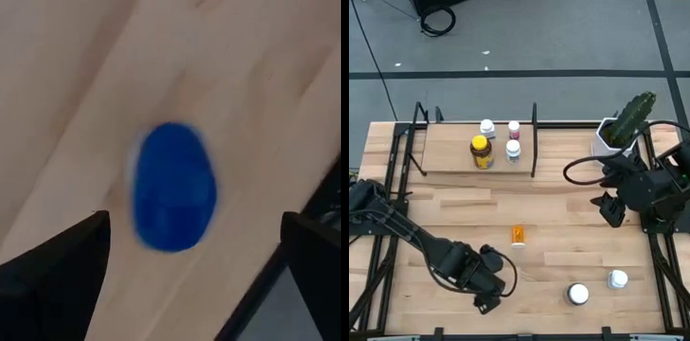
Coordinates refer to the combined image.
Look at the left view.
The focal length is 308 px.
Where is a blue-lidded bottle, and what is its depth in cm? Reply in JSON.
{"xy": [172, 186], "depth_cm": 13.7}
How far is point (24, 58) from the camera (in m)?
0.196
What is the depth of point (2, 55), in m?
0.193
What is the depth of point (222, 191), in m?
0.245
